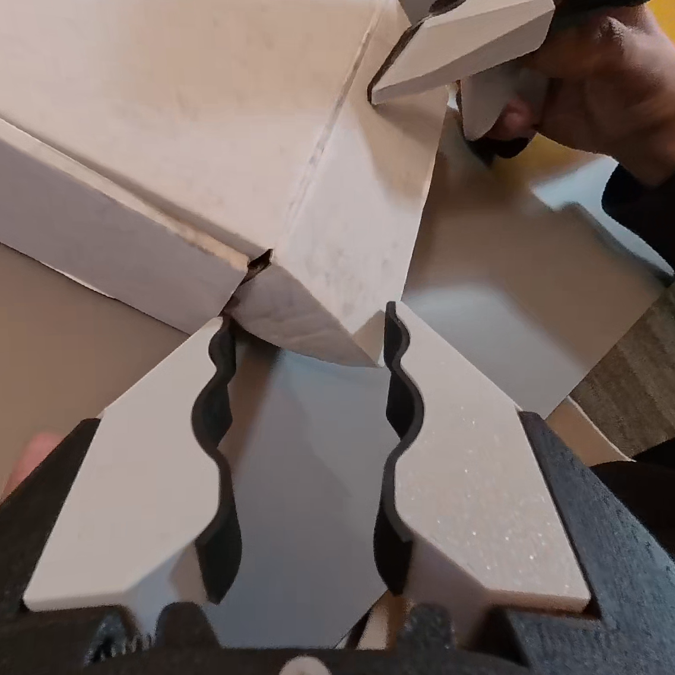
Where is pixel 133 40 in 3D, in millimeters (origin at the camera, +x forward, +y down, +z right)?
(130, -79, -55)

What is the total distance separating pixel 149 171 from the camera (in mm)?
117

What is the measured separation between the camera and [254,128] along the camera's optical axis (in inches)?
5.38

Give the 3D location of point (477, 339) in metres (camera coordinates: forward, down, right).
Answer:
(0.236, 0.002, 0.067)

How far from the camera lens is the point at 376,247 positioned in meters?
0.157

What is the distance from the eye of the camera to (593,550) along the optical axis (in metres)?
0.069

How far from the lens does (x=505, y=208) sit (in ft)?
0.945

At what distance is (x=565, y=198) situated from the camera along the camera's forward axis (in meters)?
0.325

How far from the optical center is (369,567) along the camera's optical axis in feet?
0.542

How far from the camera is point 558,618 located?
6.1 cm

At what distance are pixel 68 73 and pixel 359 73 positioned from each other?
0.304 feet

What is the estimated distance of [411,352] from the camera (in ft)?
0.371

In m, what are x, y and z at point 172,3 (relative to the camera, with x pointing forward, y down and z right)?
(0.141, -0.096, -0.048)
